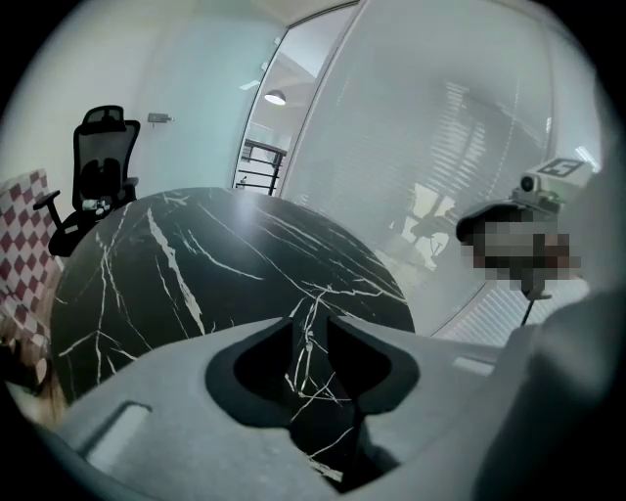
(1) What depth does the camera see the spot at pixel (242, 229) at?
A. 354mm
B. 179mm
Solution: A
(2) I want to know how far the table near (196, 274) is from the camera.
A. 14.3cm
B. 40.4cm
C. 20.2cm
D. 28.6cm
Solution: C
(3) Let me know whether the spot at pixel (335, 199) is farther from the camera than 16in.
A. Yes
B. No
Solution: A
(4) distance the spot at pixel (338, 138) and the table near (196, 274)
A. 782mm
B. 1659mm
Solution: A
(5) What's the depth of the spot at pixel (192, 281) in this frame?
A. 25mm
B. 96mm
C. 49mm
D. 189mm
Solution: D
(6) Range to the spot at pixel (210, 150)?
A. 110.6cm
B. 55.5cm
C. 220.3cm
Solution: A
